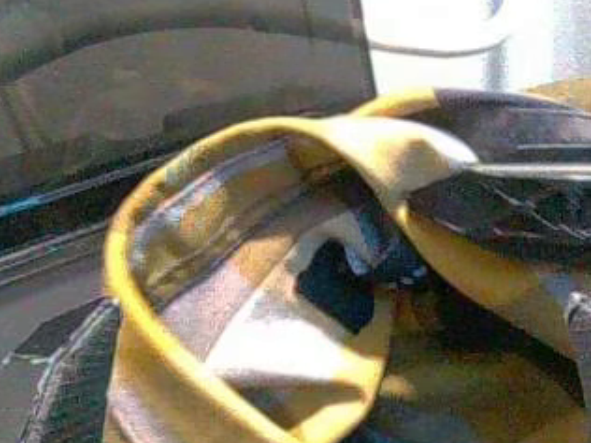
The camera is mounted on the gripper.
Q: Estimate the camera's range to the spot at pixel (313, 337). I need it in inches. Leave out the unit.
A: 9
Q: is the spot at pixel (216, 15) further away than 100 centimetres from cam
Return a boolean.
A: False
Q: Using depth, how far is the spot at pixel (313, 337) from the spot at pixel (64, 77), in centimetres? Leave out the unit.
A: 26
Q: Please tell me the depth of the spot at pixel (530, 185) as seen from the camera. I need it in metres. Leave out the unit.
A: 0.17
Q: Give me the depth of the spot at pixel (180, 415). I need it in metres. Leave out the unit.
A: 0.17
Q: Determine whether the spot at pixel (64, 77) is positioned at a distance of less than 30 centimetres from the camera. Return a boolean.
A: False
